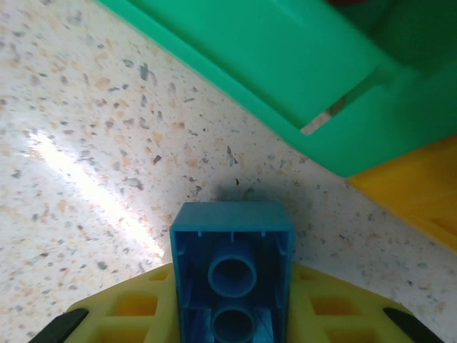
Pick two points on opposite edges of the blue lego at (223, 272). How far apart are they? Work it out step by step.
True size ≈ 2.9 cm
Opposite edges: (175, 272), (290, 272)
Size in pixels = 290 − 175 = 115 px
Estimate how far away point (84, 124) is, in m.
0.10
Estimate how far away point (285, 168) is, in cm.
9.8
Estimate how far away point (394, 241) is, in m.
0.10
